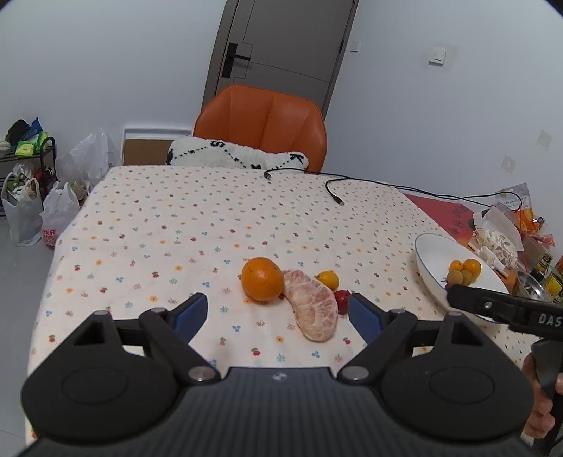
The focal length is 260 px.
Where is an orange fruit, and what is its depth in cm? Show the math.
Location: (260, 276)
Opposite edges: (262, 257), (262, 301)
Size in pixels = 301 − 257 = 44 px
Real size ≈ 4.1 cm
Depth = focal length × real size / size in pixels = 260 × 4.1 / 44 = 24.2 cm
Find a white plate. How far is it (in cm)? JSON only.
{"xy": [436, 251], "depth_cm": 38.9}
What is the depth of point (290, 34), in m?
1.335
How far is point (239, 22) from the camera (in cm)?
118.4
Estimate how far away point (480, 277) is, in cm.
35.7
